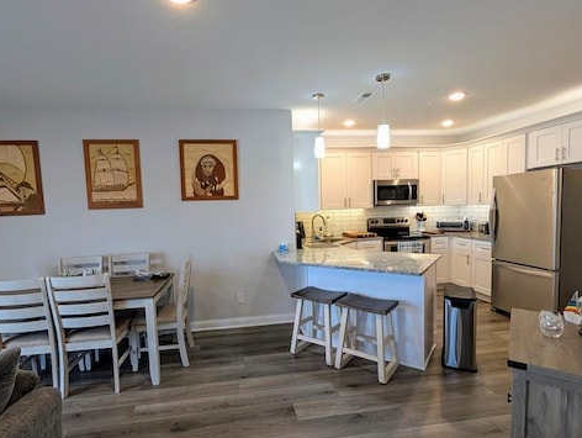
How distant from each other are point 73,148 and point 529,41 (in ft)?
13.2

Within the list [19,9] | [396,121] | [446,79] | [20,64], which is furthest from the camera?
[396,121]

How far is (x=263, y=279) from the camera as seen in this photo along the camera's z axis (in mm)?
3819

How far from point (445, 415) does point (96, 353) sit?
2.96 metres

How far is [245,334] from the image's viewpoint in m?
3.53

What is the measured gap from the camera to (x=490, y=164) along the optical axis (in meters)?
4.74

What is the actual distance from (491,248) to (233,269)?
10.7 ft

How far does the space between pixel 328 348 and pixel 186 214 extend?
80.9 inches

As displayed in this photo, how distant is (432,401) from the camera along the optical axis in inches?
91.3

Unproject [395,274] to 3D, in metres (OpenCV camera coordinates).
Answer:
(0.86, 0.47, 2.77)

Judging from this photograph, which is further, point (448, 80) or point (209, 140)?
point (209, 140)

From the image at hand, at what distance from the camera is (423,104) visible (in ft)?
12.1

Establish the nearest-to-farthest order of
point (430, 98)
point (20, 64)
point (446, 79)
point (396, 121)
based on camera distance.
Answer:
point (20, 64), point (446, 79), point (430, 98), point (396, 121)

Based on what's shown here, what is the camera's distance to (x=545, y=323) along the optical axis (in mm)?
1636

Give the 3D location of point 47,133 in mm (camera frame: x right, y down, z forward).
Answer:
(-2515, -870, 3333)

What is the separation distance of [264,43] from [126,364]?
2.95 meters

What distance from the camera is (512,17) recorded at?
6.46ft

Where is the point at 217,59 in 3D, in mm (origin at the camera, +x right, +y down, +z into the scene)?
(-531, -1129, 2373)

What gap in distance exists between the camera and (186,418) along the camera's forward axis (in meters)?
2.15

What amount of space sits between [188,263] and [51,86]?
1.88 metres

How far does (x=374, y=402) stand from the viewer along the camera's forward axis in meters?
2.30

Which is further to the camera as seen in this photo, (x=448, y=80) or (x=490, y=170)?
(x=490, y=170)

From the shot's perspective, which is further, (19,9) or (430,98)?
(430,98)
